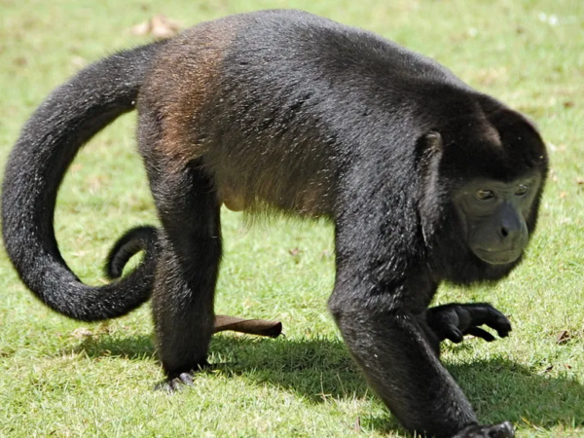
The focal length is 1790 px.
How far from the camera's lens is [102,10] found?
28.1 meters

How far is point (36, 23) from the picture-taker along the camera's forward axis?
89.8 ft

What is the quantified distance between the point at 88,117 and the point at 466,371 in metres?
3.03

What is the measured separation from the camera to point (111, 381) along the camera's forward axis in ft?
34.8

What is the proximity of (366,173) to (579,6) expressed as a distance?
50.8 ft

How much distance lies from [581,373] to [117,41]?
55.1 feet

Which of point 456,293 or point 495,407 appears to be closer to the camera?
point 495,407

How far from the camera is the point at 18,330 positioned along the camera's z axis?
39.5 feet

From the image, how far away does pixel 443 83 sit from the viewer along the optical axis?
9023mm

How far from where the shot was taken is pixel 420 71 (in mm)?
9398

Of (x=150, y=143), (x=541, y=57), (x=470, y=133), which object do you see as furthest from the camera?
(x=541, y=57)

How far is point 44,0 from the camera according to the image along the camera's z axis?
96.2 feet

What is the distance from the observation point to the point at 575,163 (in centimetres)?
1531

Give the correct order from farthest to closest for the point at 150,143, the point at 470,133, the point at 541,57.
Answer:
the point at 541,57 → the point at 150,143 → the point at 470,133

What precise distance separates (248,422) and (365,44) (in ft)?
7.07

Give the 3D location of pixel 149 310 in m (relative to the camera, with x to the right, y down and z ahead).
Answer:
(-0.92, 0.60, 11.59)

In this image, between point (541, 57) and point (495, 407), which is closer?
point (495, 407)

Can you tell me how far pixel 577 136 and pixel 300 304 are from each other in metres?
5.12

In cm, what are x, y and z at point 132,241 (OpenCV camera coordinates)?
(-101, 14, 1130)

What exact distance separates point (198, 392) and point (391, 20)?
50.0 ft

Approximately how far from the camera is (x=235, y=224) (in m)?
15.3

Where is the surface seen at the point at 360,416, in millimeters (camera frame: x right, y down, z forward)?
(351, 1009, 9148)
